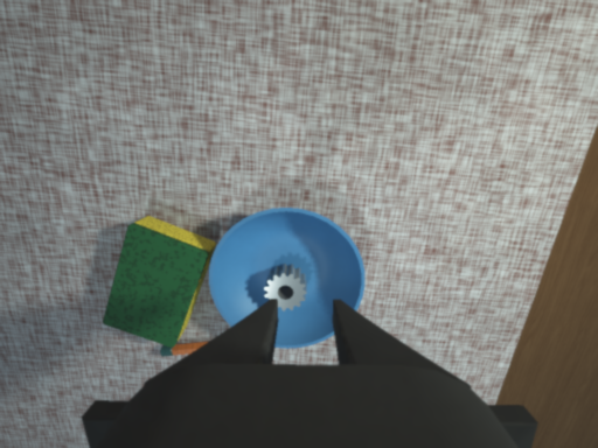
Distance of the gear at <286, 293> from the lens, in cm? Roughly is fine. 24 cm or so.
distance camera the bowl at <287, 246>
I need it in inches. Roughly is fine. That's 9 in.
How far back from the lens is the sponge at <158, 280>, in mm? The camera is 221 mm from the sponge at <158, 280>.
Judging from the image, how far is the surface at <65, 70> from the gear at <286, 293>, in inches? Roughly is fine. It comes to 9 in.
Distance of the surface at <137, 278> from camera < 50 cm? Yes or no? Yes.
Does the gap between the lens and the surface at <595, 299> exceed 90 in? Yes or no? No.
